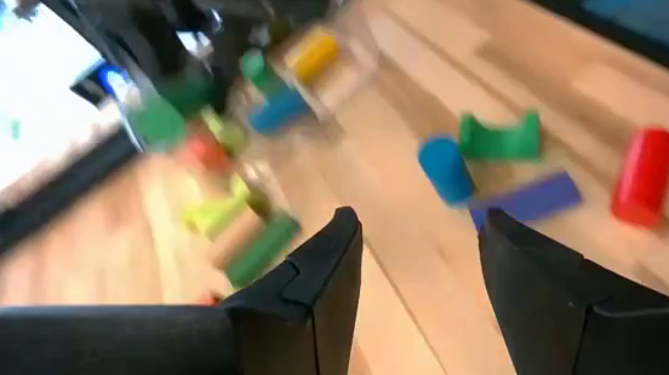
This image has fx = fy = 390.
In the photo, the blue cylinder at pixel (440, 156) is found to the right of the gripper.
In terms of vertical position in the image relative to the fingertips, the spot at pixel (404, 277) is further down.
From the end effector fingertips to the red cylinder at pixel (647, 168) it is 20.9 cm.
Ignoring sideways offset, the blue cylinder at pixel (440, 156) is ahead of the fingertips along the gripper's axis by 16.0 cm.
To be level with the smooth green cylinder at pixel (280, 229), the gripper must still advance 21.4 cm.
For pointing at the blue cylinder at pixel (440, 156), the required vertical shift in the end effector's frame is down.
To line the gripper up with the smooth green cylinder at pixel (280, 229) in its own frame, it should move 10.3 cm to the left and 12.3 cm down.
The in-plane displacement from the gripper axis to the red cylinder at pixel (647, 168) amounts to 15.7 cm to the right and 3.3 cm down.
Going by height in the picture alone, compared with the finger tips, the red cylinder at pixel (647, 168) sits higher.
